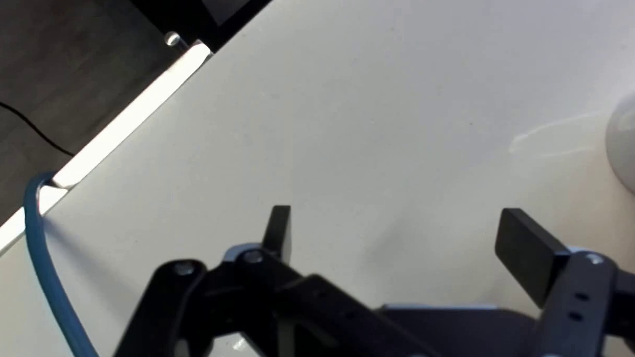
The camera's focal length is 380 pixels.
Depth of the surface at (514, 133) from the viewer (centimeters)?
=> 23.0 cm.
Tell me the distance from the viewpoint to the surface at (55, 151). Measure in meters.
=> 1.094 m.
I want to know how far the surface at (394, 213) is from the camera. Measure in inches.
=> 9.0 in.
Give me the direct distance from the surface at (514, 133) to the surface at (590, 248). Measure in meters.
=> 0.080 m.
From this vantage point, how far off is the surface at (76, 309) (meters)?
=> 0.232 m.
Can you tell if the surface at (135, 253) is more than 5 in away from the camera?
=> Yes.
